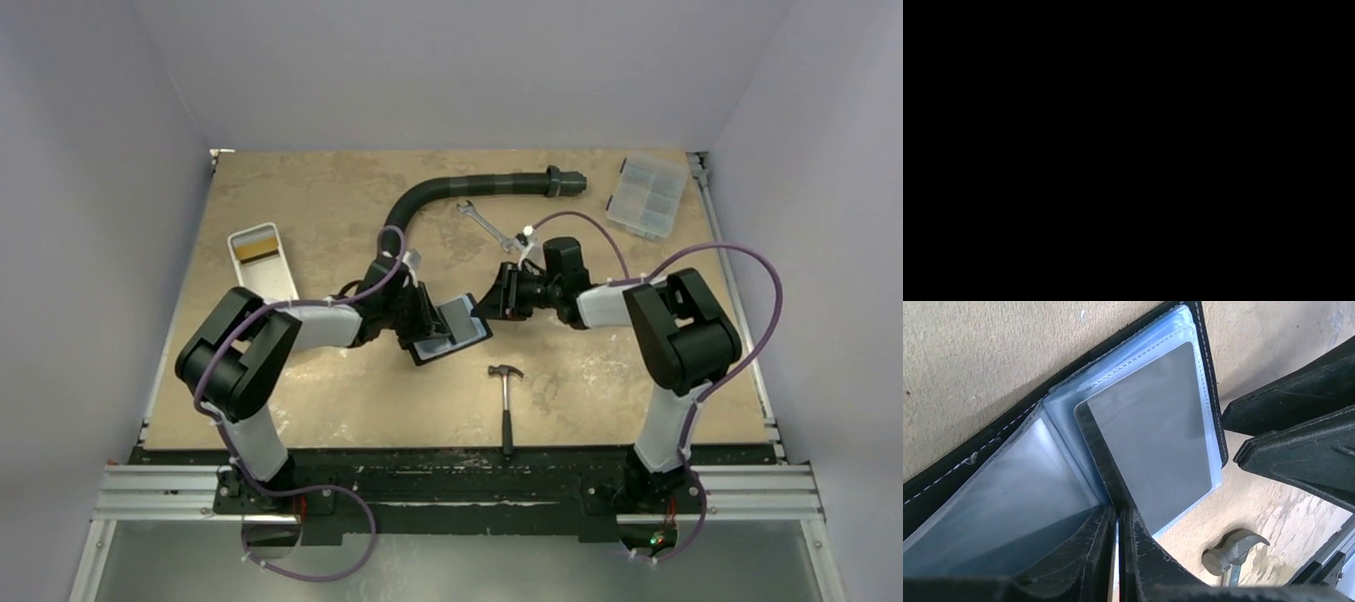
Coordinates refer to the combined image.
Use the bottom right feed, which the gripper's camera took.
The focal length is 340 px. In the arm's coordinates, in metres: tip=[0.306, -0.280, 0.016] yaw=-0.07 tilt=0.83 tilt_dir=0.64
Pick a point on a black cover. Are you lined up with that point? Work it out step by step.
Black cover: pixel (917, 504)
Going straight down, the gripper lands at: (1106, 507)
Offset right in the picture: about -0.072 m
Offset up in the picture: about 0.026 m
Picture right, in the arm's axes = (cos(yaw), sin(yaw)) = (cos(-0.07), sin(-0.07)) = (0.998, -0.070)
Picture up, in the arm's axes = (-sin(yaw), cos(yaw)) = (0.070, 0.998)
Move = offset right * picture right + offset up * picture up = -0.072 * (0.998, -0.070) + 0.026 * (0.070, 0.998) = (-0.070, 0.031) m
New position = tip + move = (0.306, -0.280) + (-0.070, 0.031) = (0.236, -0.249) m
Length of the move = sqrt((-0.070)^2 + 0.031^2) = 0.077 m
Lined up (within 0.02 m)? 0.077 >= 0.02, so no
